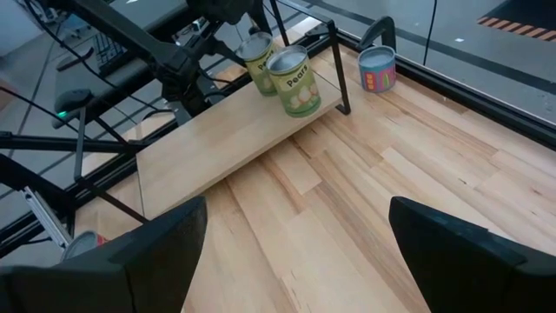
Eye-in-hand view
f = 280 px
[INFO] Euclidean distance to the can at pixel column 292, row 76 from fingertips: 35.3cm
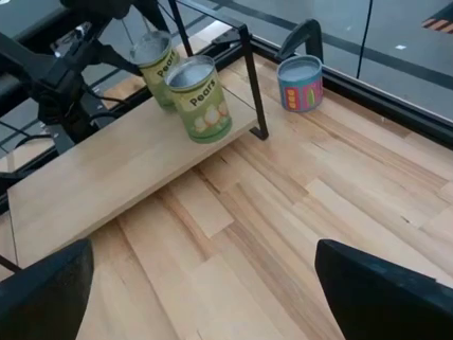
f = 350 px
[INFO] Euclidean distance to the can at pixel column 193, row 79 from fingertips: 35.9cm
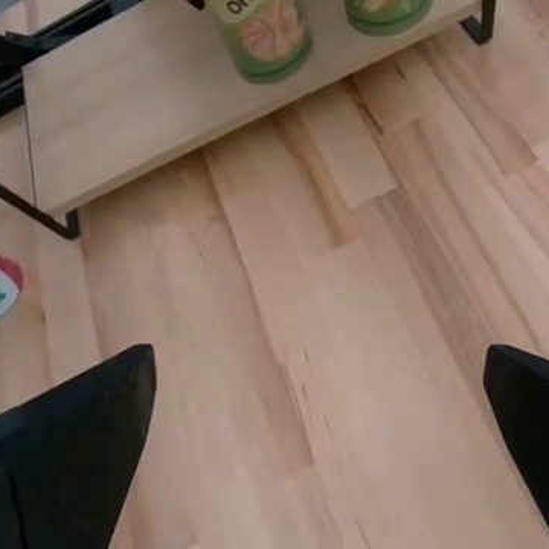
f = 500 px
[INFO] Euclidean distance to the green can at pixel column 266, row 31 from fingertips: 33.6cm
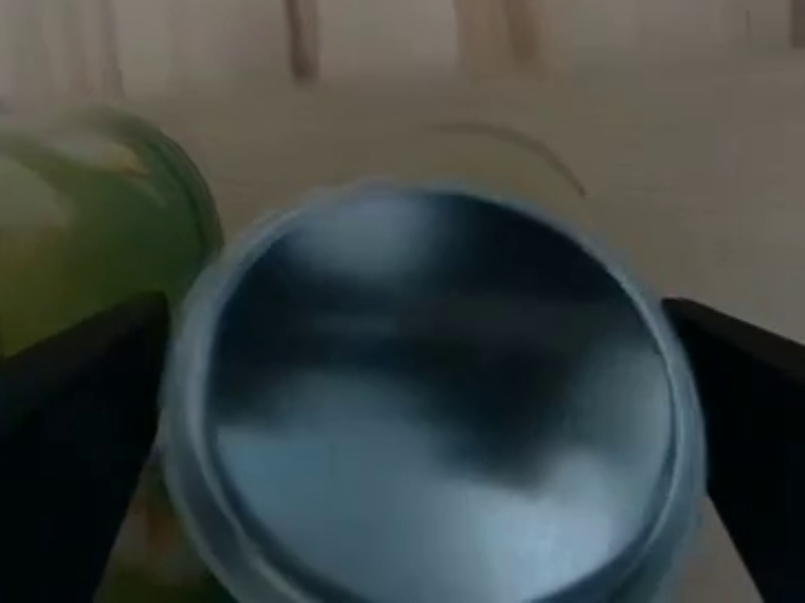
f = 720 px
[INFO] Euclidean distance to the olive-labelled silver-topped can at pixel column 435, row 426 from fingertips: 2.4cm
